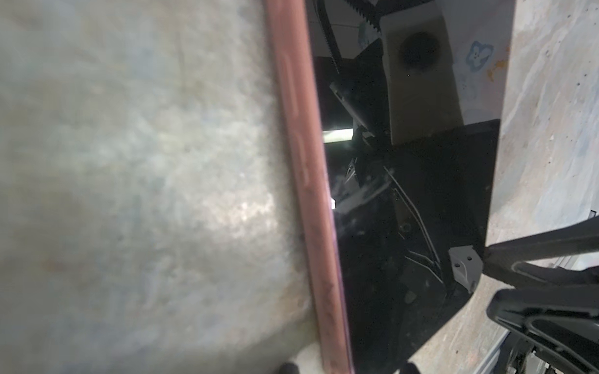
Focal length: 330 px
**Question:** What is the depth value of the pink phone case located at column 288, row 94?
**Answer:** 6.6 cm

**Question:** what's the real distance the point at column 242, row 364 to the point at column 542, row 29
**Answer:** 18.0 cm

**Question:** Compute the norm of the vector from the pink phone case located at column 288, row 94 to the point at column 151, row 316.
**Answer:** 4.7 cm

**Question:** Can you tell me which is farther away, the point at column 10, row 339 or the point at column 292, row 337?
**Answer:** The point at column 292, row 337

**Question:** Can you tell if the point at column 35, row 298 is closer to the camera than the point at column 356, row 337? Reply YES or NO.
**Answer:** YES

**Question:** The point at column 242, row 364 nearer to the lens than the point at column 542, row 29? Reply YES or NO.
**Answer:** YES

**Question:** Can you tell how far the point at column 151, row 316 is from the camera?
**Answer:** 6.6 cm

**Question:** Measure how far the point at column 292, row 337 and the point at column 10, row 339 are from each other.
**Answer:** 5.9 cm

